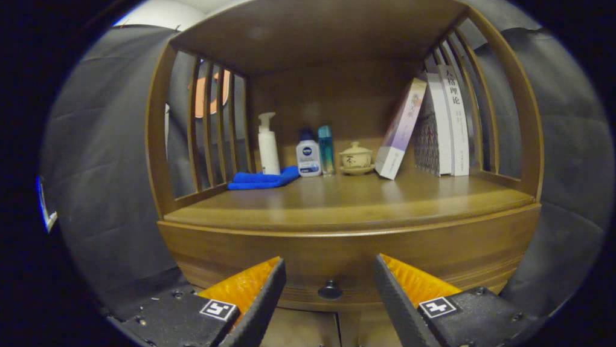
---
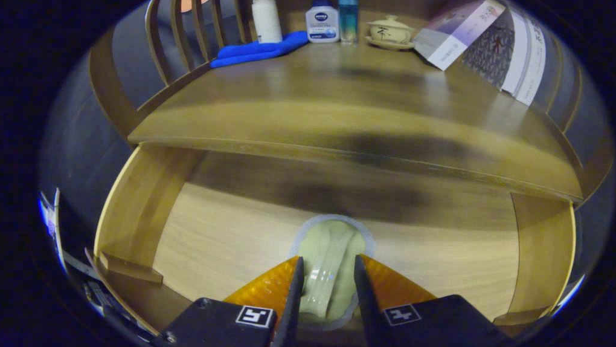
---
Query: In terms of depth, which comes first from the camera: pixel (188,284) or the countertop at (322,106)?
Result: the countertop at (322,106)
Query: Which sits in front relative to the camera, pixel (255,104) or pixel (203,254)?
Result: pixel (255,104)
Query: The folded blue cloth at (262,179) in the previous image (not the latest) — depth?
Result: 42 centimeters
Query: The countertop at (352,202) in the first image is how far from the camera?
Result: 24 centimeters
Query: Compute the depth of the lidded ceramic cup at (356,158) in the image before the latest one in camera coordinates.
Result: 43 centimeters
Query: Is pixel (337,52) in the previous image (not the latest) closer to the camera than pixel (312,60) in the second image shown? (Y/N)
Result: N
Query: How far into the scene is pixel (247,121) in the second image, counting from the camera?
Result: 13 centimeters
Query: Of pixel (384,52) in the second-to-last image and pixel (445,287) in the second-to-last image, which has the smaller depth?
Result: pixel (445,287) in the second-to-last image
